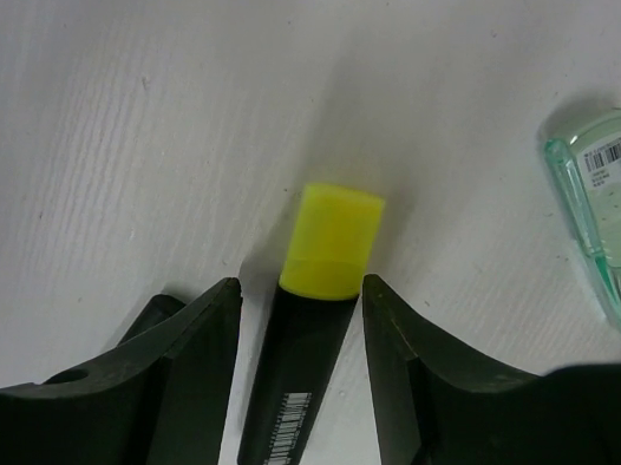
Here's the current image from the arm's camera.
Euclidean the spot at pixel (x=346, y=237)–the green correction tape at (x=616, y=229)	0.083 m
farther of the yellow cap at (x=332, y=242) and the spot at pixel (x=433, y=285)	the spot at pixel (x=433, y=285)
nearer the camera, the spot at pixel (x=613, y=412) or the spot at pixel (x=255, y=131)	the spot at pixel (x=613, y=412)
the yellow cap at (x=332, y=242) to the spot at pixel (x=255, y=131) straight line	0.040 m
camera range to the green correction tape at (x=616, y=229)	0.140 m
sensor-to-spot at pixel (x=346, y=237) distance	0.137 m
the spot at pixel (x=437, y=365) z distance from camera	0.077 m
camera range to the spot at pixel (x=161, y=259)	0.152 m
